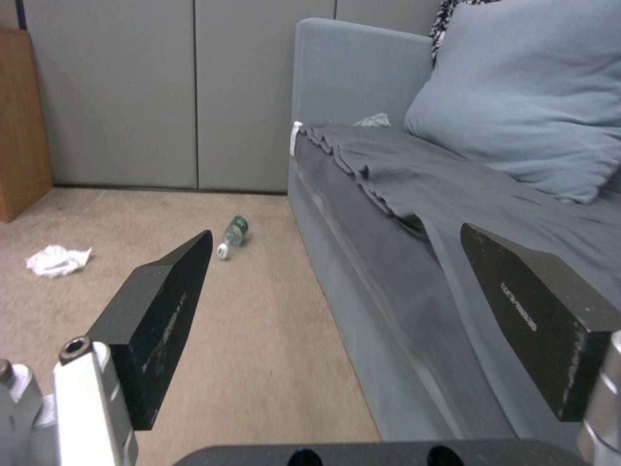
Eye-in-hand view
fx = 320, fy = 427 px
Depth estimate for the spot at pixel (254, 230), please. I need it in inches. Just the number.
45.2

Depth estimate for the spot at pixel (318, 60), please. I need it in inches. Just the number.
41.8

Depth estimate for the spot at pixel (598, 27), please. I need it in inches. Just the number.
22.1

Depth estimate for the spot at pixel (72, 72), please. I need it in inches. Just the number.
43.3

